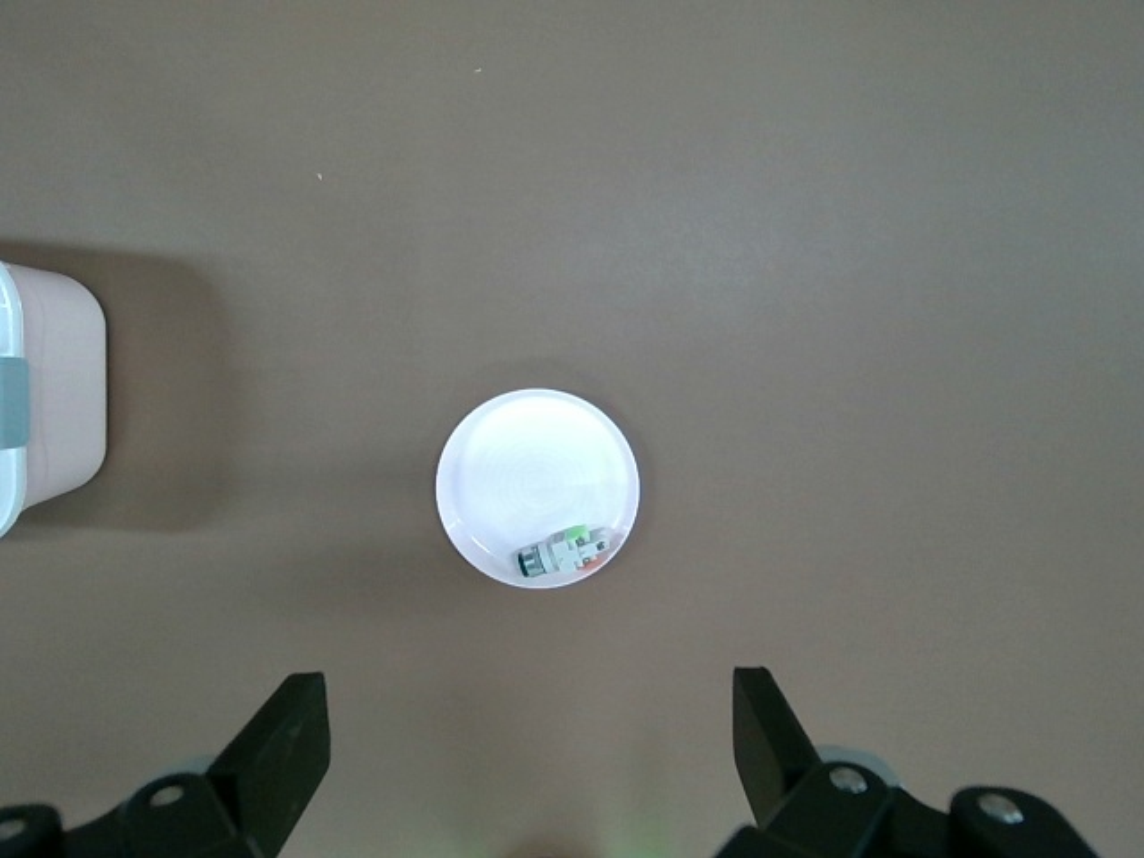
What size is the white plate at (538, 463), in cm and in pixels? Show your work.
Physical size ≈ 18.4 cm
Opposite edges: (437, 488), (639, 488)
Size in pixels = 639 − 437 = 202 px
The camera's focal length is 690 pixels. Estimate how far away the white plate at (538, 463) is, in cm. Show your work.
Depth = focal length × physical size / size in pixels = 690 × 18.4 / 202 = 62.9 cm
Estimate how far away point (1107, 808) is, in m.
0.679
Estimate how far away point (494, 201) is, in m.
0.612
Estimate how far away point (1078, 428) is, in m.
0.633
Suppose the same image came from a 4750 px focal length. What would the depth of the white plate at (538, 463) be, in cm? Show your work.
Depth = focal length × physical size / size in pixels = 4750 × 18.4 / 202 = 432.7 cm
